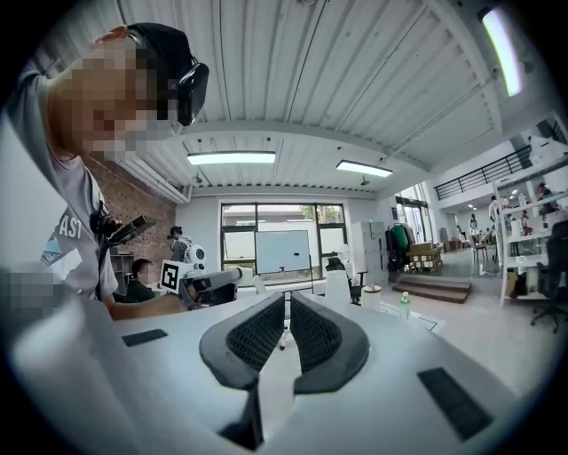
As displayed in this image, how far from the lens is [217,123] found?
1332 mm

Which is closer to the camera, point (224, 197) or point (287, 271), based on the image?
point (287, 271)

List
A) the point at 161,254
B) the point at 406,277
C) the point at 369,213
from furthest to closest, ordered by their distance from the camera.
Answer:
1. the point at 369,213
2. the point at 406,277
3. the point at 161,254

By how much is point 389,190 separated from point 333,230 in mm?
2131

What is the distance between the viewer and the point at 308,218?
3754 millimetres

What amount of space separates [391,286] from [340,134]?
12.262 feet

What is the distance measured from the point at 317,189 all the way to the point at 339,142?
189.6cm

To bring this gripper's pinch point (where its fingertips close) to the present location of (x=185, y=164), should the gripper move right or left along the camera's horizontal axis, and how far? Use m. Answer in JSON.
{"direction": "left", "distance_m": 1.843}

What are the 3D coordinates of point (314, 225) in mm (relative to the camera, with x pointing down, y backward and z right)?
(-49, -3748, 849)

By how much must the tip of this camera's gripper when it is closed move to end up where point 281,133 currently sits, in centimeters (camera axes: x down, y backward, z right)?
(-120.9, -137.2, -2.7)

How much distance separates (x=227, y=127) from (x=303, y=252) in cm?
265.0

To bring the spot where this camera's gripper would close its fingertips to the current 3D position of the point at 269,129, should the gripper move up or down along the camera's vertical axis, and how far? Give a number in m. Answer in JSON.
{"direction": "up", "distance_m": 1.244}

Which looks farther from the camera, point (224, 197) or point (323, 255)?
point (323, 255)

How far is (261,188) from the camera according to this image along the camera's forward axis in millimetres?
3244

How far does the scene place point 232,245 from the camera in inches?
130.46

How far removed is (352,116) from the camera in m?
1.36

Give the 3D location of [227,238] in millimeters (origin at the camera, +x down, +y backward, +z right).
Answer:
(298, -3308, -1462)

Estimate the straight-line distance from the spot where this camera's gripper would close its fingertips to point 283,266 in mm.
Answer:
2841

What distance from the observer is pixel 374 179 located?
121.48 inches

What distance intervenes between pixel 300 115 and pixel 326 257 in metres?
3.32

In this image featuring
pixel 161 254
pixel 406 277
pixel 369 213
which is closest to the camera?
pixel 161 254

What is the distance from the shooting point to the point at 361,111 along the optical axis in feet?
4.12

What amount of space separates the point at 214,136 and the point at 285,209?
254.5 centimetres

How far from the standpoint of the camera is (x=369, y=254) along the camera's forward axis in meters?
3.09

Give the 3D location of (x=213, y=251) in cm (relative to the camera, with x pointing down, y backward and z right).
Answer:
(56.6, -293.7, -167.3)

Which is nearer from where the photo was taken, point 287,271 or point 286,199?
point 287,271

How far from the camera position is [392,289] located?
106.92 inches
